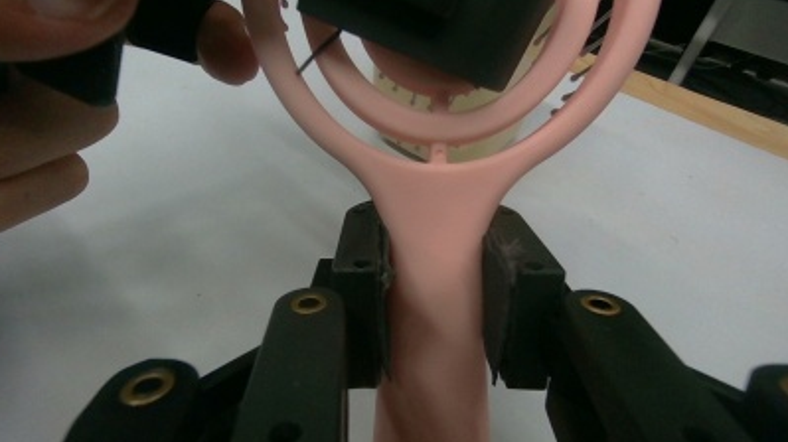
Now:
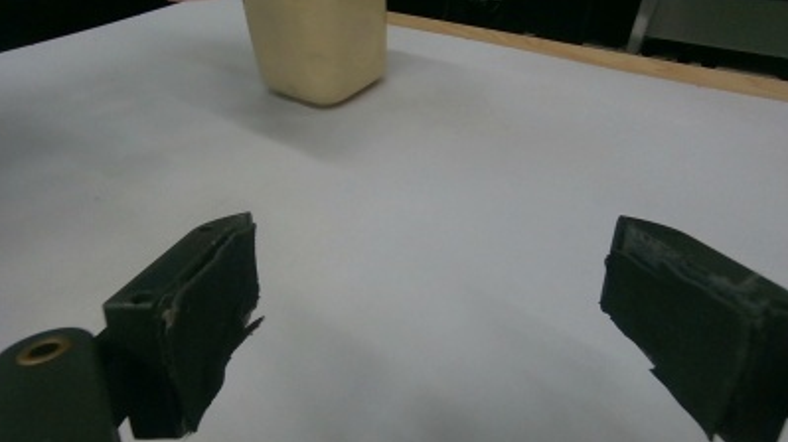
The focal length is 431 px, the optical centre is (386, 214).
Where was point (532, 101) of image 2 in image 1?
[695, 198]
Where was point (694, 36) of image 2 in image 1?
[762, 47]
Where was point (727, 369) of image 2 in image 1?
on the gripper
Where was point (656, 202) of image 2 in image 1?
out of view
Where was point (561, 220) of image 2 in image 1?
hidden
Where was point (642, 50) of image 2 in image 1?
[699, 55]
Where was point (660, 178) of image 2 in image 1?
out of view
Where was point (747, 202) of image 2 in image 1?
out of view
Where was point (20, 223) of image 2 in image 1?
[109, 327]
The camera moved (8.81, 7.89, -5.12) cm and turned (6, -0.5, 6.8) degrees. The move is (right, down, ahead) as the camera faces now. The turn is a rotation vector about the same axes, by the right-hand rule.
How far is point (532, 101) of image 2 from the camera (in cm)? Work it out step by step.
Same point in image 1: (695, 198)
Lens distortion: small
Corrected for the turn = (695, 198) rotated by (-6, 0.5, -6.8) degrees = (698, 206)
Disparity in x = 698 - 532 = 166 px
Pixels from centre = 698 - 386 = 312 px
Depth = (focal length * move right - pixels from centre * move ahead) / disparity = (431 * 8.81 - 312 * (-5.12)) / 166 = (3797.11 - (-1597.44)) / 166 = 5394.55 / 166 = 32.5 cm
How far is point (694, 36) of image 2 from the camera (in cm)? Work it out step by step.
Same point in image 1: (762, 47)
Lens distortion: small
Corrected for the turn = (762, 47) rotated by (-6, 0.5, -6.8) degrees = (735, 54)
Disparity in x = 735 - 694 = 41 px
Pixels from centre = 735 - 386 = 349 px
Depth = (focal length * move right - pixels from centre * move ahead) / disparity = (431 * 8.81 - 349 * (-5.12)) / 41 = (3797.11 - (-1786.88)) / 41 = 5583.99 / 41 = 136.2 cm
